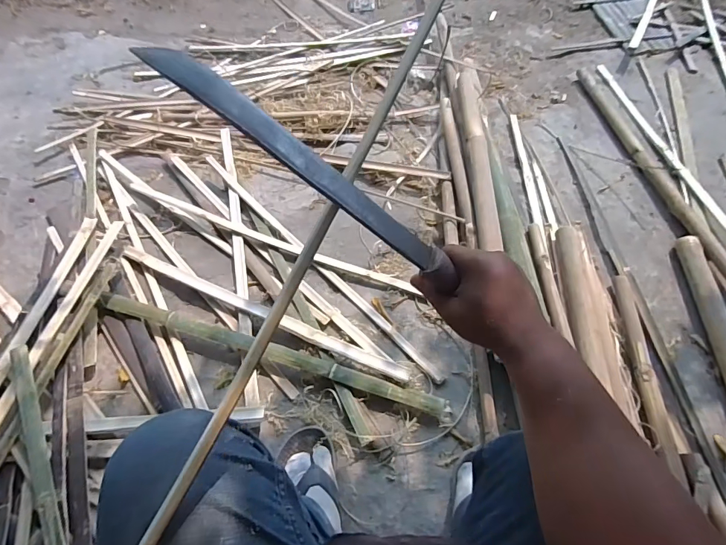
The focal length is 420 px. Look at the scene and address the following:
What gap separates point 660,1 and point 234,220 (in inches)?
81.85

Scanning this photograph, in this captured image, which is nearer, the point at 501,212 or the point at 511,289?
the point at 511,289

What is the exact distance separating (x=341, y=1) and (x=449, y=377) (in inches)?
70.76

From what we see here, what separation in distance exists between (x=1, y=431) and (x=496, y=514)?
2.970 feet

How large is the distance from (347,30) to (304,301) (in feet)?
4.35

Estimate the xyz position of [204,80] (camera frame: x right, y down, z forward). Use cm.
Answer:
(-12.6, -15.4, 33.2)

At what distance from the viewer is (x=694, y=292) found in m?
0.97

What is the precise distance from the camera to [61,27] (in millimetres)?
1934

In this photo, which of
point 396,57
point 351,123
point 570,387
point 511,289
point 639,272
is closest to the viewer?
point 570,387

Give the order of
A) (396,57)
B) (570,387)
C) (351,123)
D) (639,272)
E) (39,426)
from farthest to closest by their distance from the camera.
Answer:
(396,57)
(351,123)
(639,272)
(39,426)
(570,387)

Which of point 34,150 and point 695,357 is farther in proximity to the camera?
point 34,150

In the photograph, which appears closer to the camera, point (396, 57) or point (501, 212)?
point (501, 212)

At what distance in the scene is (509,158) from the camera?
4.094 ft

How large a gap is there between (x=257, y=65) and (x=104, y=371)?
1.19 metres

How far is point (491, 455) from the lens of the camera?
0.46 m

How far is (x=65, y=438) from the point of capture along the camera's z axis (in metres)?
0.79

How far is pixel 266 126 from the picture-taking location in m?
0.35

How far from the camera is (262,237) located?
3.555 ft

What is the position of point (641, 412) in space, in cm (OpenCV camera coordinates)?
(55.2, 27.8, 82.3)

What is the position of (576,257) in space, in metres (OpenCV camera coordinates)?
(0.496, -0.034, 0.965)

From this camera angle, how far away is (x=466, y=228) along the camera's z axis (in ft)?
3.37

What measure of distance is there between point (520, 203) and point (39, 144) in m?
1.53

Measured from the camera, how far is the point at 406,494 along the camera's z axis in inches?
30.21
